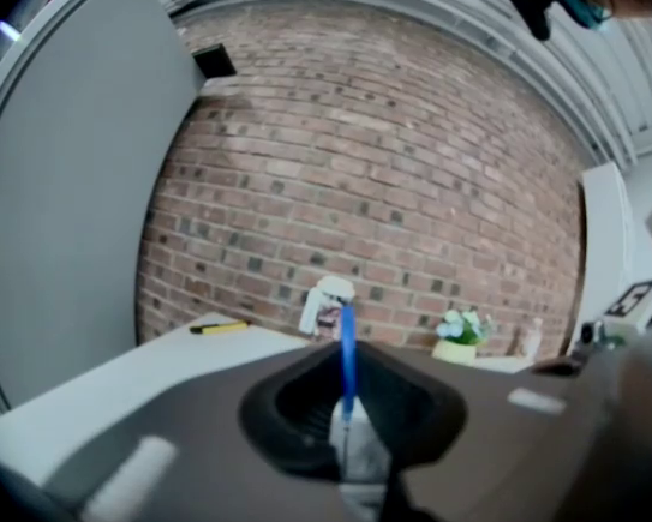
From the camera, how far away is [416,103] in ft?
1.541

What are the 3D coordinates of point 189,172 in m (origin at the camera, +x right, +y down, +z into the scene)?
(-0.459, -0.285, 0.491)

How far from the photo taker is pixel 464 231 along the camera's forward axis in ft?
1.590

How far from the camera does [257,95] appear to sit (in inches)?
18.85

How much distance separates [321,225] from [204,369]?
0.417 m

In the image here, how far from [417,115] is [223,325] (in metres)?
0.870

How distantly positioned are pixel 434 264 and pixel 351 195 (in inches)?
12.81

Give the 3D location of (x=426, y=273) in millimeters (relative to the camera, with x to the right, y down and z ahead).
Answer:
(300, 39, 492)

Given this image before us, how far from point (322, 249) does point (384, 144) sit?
14.93 inches

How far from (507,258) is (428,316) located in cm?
40.0

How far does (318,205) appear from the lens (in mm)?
490

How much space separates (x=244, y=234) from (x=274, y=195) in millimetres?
141

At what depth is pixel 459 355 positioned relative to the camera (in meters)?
0.385

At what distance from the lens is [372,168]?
48.2 centimetres

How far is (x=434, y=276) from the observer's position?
492 mm

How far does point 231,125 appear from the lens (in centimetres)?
48.4

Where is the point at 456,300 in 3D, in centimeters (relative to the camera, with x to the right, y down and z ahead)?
(42.0, 13.4, 49.4)

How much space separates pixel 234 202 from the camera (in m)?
0.492
